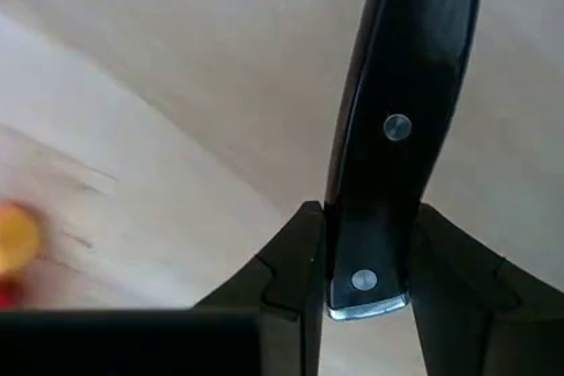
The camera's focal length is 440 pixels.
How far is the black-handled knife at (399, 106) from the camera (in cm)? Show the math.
Actual span: about 2.1 cm
Edge pixels: (345, 93), (450, 118)
Span in the image = sqrt((450 - 345)^2 + (118 - 93)^2) = 108 px
Distance = focal length * actual span / span in the image = 440 * 2.1 / 108 = 8.6 cm
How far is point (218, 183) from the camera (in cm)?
19.1
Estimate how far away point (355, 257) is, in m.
0.096
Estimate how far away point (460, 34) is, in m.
0.080
